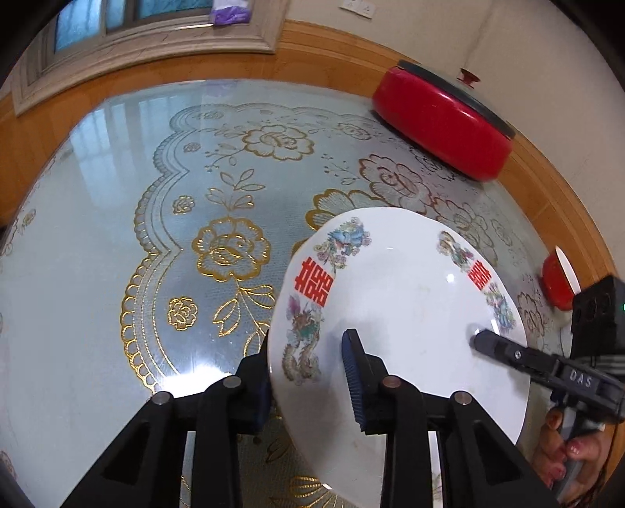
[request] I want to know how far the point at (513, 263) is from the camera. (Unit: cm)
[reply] Around 24.0 centimeters.
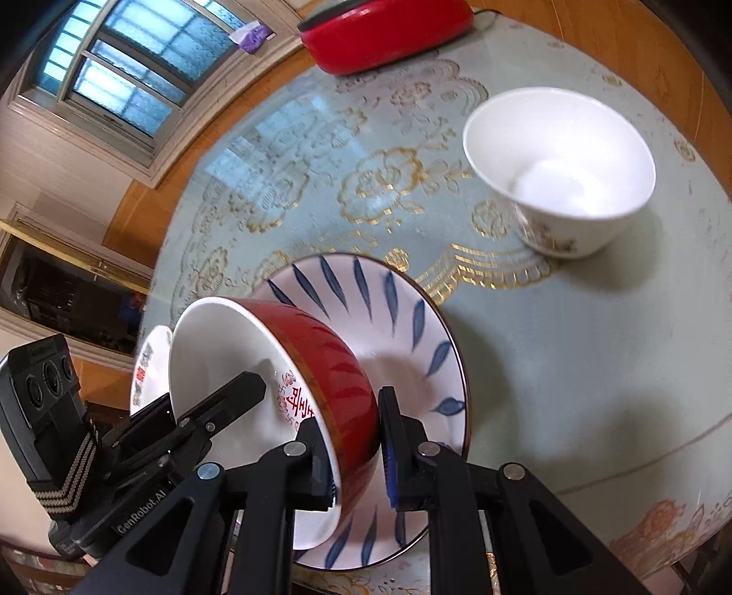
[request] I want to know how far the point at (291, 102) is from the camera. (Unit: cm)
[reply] Around 42.0 centimeters.
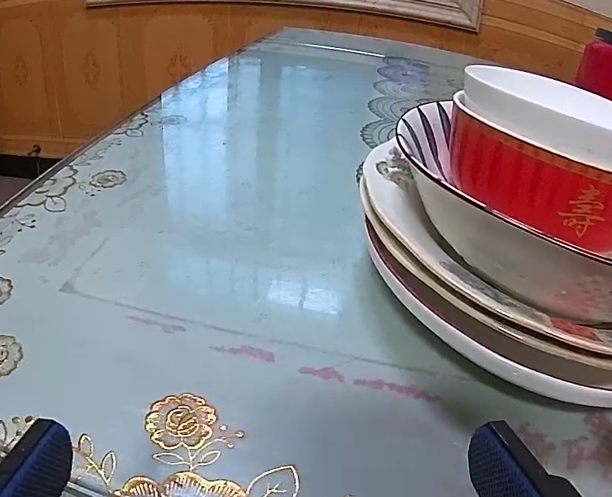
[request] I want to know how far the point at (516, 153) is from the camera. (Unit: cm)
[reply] Around 18.3 centimeters.
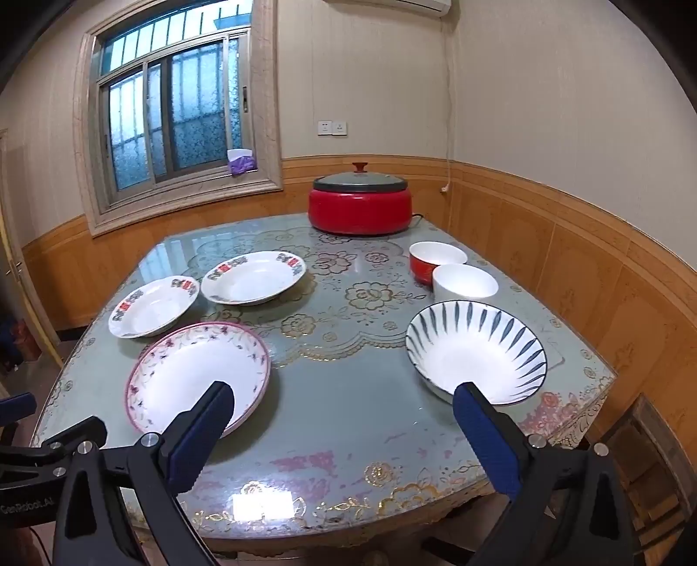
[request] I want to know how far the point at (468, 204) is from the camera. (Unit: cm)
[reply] Around 141.3 centimeters.
